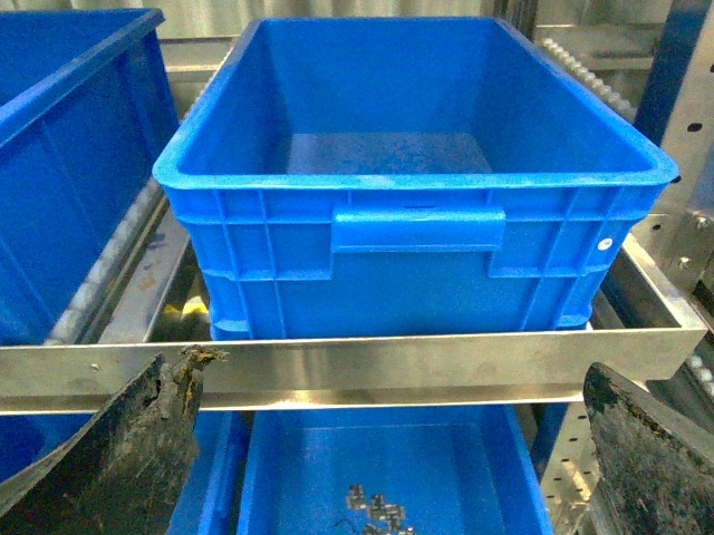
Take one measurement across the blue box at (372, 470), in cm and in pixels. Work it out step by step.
Actual size ~ 43.9 cm
Opposite edges: (247, 470), (532, 470)
Apparent size = 532 - 247 = 285 px
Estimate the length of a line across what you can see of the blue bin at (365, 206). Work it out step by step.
Actual size ~ 32.7 cm
Opposite edges: (160, 182), (676, 168)
Apparent size = sqrt((676 - 160)**2 + (182 - 168)**2) = 516 px
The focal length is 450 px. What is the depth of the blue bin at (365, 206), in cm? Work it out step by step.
Distance = focal length * actual size / apparent size = 450 * 32.7 / 516 = 28.5 cm
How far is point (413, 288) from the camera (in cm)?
33.0
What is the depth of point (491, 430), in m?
0.79
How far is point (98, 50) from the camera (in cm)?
45.2
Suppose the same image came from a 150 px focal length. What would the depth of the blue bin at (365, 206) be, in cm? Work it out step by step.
Distance = focal length * actual size / apparent size = 150 * 32.7 / 516 = 9.5 cm
